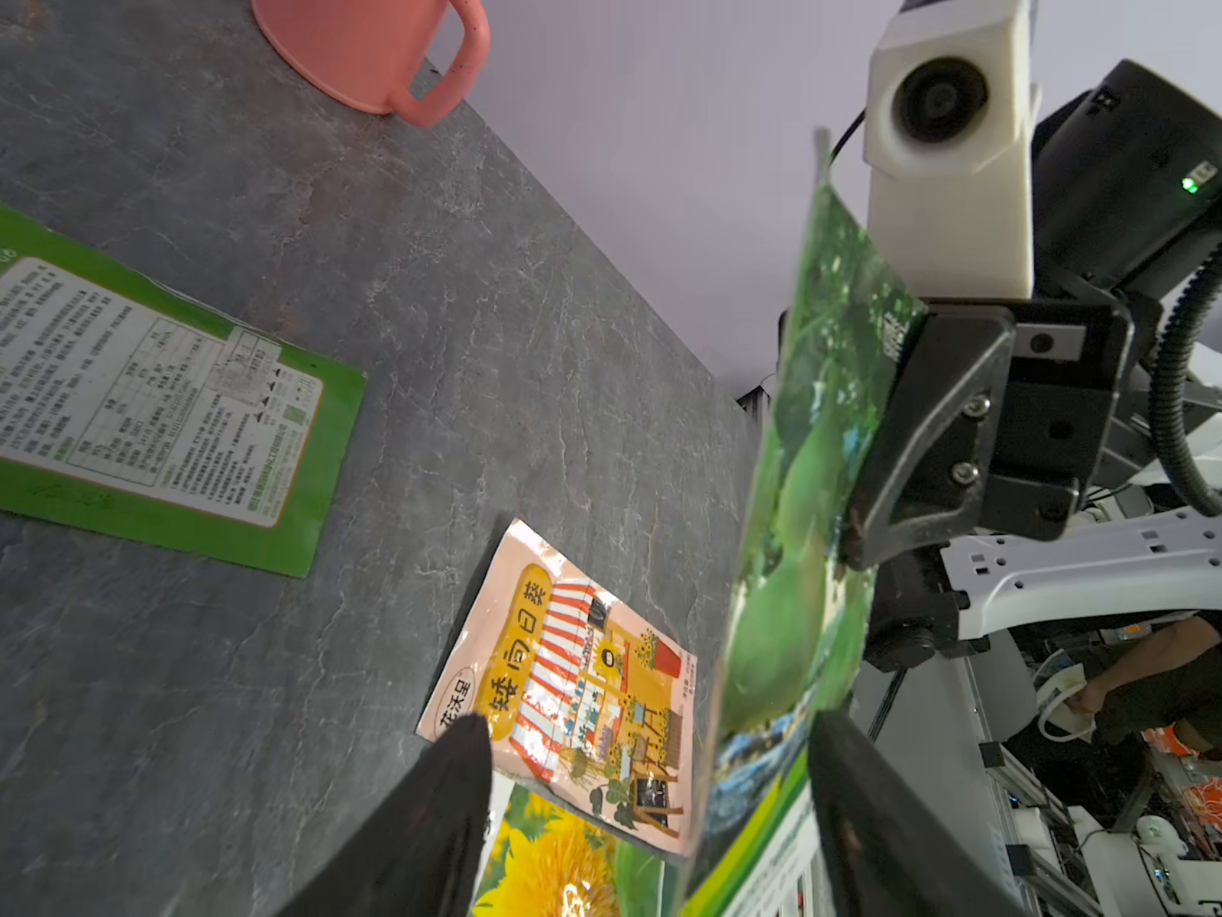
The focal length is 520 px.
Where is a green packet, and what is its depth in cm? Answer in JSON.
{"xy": [102, 409], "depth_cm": 19.5}
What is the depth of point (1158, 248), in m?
0.168
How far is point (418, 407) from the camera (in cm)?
29.4
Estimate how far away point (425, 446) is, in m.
0.288
